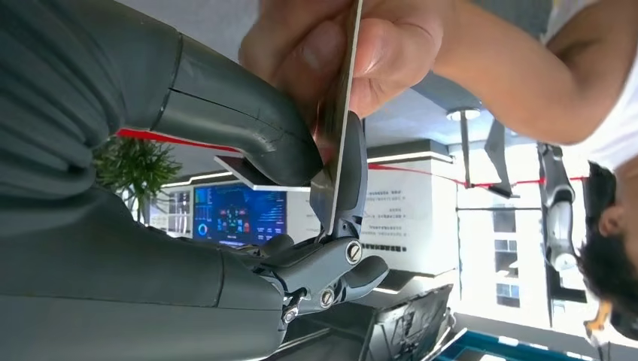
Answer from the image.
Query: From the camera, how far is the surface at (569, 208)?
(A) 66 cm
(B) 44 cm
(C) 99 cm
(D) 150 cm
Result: D
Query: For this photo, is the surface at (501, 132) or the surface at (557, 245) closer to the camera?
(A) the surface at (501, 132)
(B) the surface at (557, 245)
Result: B
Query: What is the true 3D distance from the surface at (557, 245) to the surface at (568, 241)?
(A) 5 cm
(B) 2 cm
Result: A
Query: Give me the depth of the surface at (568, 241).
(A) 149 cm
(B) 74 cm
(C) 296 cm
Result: A
